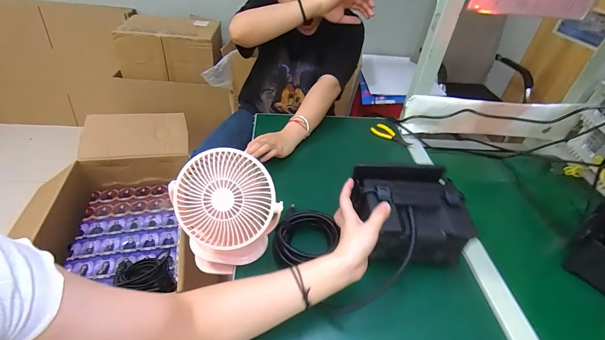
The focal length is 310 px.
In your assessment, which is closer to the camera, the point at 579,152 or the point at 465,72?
the point at 579,152

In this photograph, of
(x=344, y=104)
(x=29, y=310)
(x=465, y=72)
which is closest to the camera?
(x=29, y=310)

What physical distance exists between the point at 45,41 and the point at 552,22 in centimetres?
281.2

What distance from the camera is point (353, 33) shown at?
33.24 inches

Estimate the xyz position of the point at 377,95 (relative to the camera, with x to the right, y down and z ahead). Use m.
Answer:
(0.369, -0.367, 1.502)

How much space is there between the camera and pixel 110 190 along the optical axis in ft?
4.420

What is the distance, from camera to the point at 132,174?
1396mm

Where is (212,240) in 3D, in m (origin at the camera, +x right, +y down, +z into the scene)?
(-0.137, 0.107, 0.468)

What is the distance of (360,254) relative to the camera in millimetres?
413

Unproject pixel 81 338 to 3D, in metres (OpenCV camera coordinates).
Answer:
(-0.188, 0.143, 0.262)

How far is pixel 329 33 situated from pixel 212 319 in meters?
0.777

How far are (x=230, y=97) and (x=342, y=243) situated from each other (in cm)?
130.5

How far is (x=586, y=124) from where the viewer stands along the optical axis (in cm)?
78.5

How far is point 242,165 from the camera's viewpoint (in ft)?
1.499

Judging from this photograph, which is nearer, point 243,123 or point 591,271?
point 591,271

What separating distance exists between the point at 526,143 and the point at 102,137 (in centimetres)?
162.3

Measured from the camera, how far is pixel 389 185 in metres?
0.506

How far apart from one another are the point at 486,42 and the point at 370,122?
1.288 metres

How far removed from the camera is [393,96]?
147.9cm

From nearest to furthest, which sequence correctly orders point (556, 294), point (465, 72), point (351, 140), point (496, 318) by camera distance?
point (496, 318)
point (556, 294)
point (351, 140)
point (465, 72)

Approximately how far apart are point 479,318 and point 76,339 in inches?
19.58

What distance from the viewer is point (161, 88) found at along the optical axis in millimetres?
1593

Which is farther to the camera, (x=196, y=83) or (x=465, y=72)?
(x=465, y=72)
